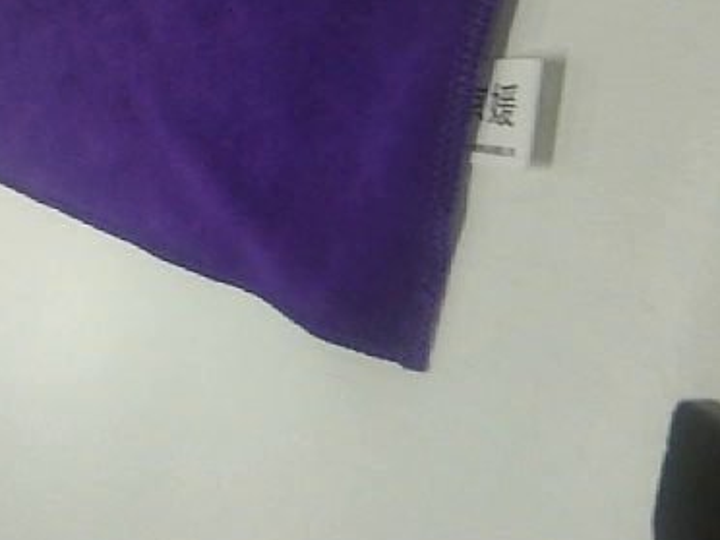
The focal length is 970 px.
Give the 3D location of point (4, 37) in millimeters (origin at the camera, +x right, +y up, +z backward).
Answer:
(-133, 87, -354)

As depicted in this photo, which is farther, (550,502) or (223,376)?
(223,376)

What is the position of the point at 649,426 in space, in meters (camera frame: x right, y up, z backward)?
(0.058, -0.032, -0.203)

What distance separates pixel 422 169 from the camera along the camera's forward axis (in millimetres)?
231

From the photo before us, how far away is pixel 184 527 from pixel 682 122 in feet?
0.648

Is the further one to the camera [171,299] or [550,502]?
[171,299]

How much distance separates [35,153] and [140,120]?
65 mm

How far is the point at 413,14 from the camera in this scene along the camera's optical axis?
22.7cm

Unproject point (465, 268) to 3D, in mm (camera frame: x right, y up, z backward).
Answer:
(24, 1, -227)

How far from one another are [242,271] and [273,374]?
0.099 feet

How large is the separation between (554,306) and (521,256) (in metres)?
0.013

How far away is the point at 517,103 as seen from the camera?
0.696 ft

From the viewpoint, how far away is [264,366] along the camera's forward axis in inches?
10.84

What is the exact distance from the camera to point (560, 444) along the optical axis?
0.217 m

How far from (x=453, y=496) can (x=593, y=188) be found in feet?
0.271

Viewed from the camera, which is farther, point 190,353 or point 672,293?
point 190,353

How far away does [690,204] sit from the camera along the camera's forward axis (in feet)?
0.631

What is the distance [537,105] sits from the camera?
0.687 feet

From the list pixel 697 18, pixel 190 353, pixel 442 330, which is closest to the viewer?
pixel 697 18

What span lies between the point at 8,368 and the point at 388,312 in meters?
0.194

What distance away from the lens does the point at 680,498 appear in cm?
11.9

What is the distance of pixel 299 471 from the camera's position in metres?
0.271

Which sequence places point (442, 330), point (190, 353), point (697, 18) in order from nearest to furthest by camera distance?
point (697, 18), point (442, 330), point (190, 353)
